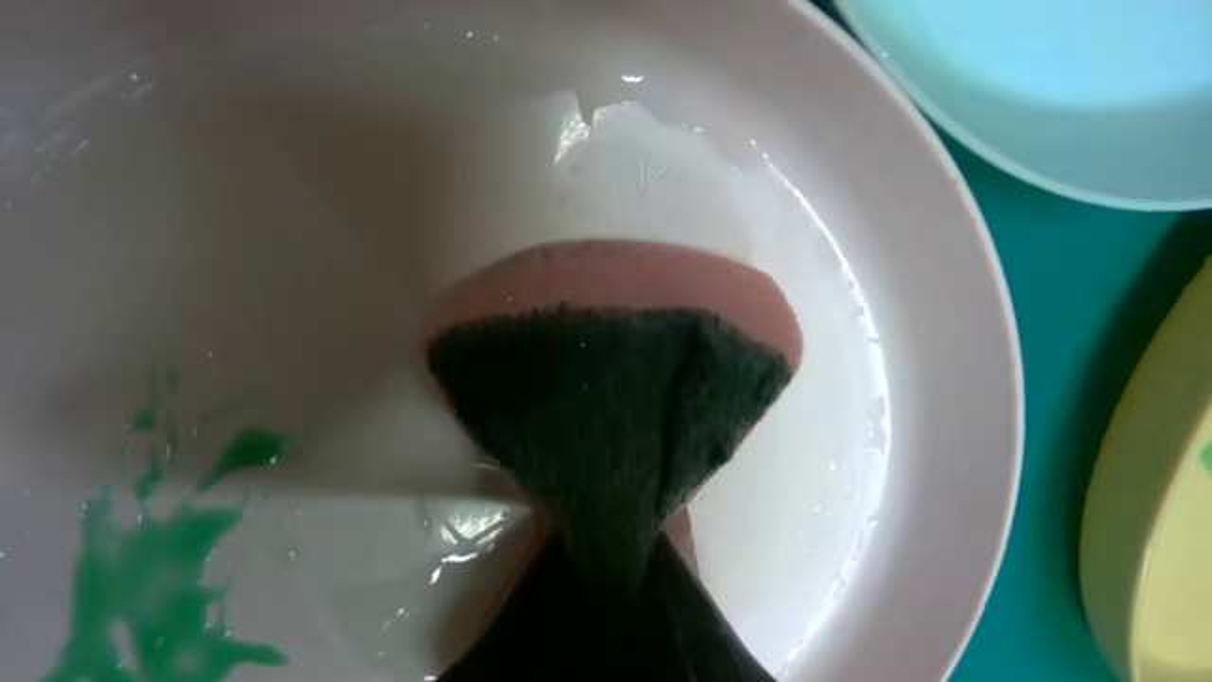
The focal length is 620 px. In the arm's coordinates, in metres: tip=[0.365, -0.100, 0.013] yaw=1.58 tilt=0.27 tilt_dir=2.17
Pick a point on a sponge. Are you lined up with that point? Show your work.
Sponge: pixel (606, 417)
Spot straight below the gripper: (586, 511)
Offset right in the image ≈ -0.002 m
Offset up in the image ≈ 0.028 m
Image right, in the arm's axes = (cos(yaw), sin(yaw)) = (cos(1.58), sin(1.58)) = (-0.009, 1.000)
Image up, in the arm's axes = (-sin(yaw), cos(yaw)) = (-1.000, -0.009)
Move = offset right · image right + offset up · image up = -0.002 · (-0.009, 1.000) + 0.028 · (-1.000, -0.009) = (-0.028, -0.002) m
Target = tip + move = (0.365, -0.100) + (-0.028, -0.002) = (0.337, -0.102) m
Length of the move = √((-0.028)² + (-0.002)²) = 0.028 m
Lined up (within 0.02 m)? 0.028 ≥ 0.02, so no
